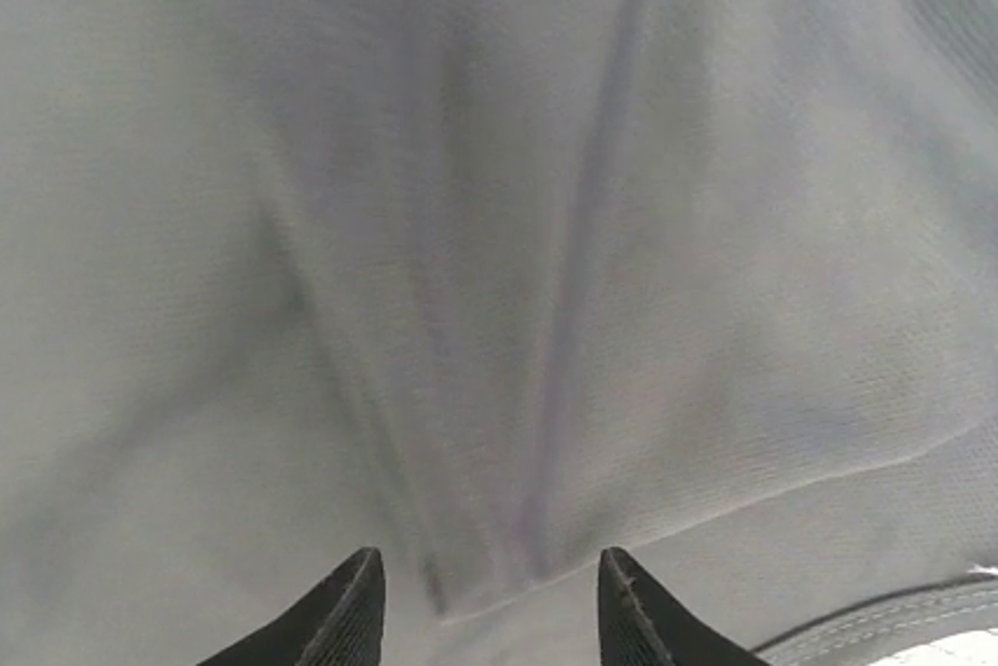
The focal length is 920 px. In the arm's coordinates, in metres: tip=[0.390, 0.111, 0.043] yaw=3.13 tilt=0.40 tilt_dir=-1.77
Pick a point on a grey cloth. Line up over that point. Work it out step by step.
Grey cloth: pixel (227, 234)
Spot straight below the gripper: (477, 475)
Offset right in the picture ≈ -0.041 m
Offset up in the picture ≈ 0.048 m
Picture right, in the arm's axes = (cos(yaw), sin(yaw)) = (cos(3.13), sin(3.13)) = (-1.000, 0.012)
Picture up, in the arm's axes = (-sin(yaw), cos(yaw)) = (-0.012, -1.000)
Move = offset right * picture right + offset up * picture up = -0.041 * (-1.000, 0.012) + 0.048 * (-0.012, -1.000) = (0.040, -0.048) m
Target = tip + move = (0.390, 0.111) + (0.040, -0.048) = (0.430, 0.063) m
Distance to move = sqrt(0.040^2 + (-0.048)^2) = 0.062 m
Lined up before the move (within 0.02 m)? 0.062 >= 0.02, so no
